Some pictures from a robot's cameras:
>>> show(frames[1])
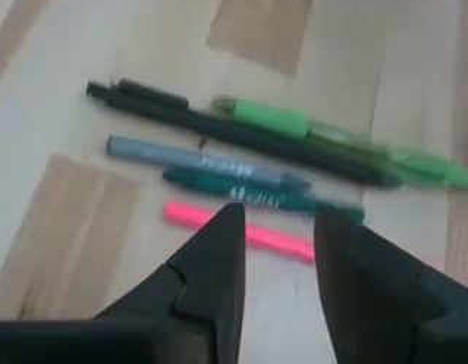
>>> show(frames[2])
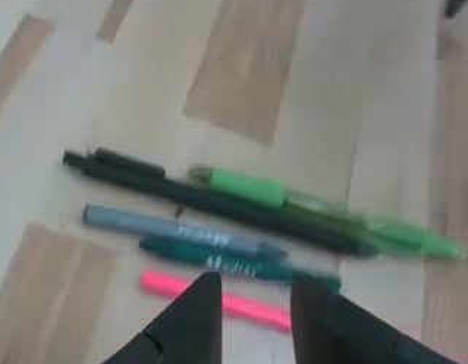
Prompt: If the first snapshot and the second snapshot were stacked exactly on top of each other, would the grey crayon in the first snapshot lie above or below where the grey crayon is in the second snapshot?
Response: above

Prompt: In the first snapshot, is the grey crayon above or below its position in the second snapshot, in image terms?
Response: above

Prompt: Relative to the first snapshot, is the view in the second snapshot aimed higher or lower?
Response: higher

